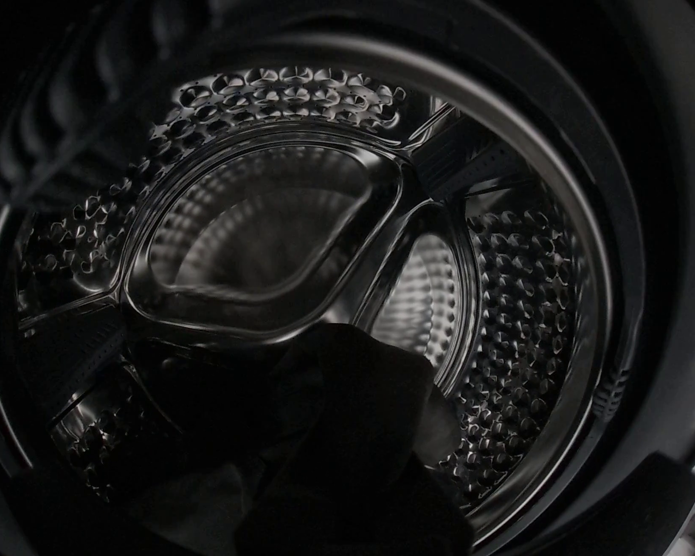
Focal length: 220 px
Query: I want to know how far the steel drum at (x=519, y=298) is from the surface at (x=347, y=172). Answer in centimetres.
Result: 26.7 centimetres
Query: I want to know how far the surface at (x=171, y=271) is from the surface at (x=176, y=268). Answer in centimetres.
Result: 0.8 centimetres
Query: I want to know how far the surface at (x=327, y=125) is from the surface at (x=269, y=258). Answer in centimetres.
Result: 16.9 centimetres
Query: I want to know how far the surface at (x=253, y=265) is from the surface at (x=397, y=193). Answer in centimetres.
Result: 19.1 centimetres
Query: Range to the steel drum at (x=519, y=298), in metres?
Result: The camera is 0.234 metres from the steel drum at (x=519, y=298).
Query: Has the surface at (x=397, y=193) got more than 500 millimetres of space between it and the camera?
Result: No.
